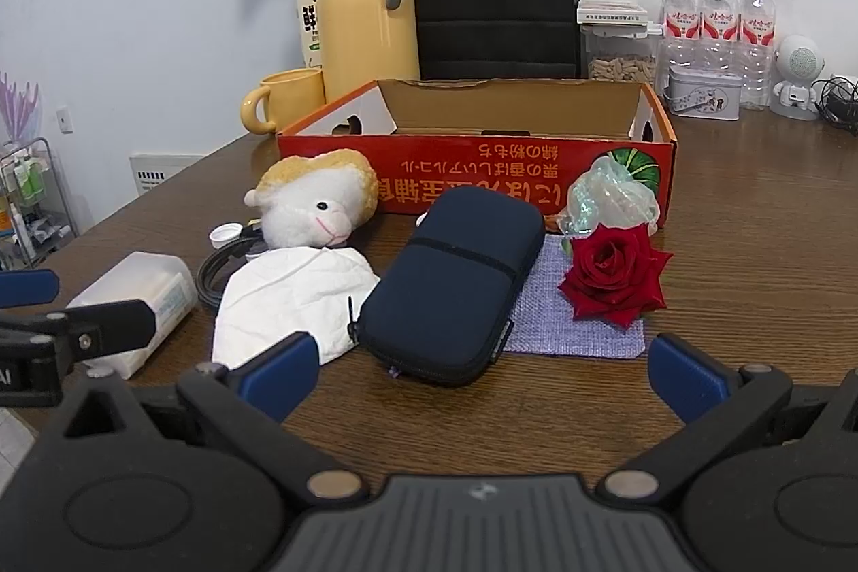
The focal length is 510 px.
The range from the camera to the purple woven mat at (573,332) is 267 mm.
The range from the camera to the crinkly plastic wrap is 323 mm.
The range from the camera to the navy zip case is 262 mm.
The range from the camera to the worktop is 351 mm.
The range from the camera to the red rose is 256 mm.
The navy zip case has a width of 73 mm.
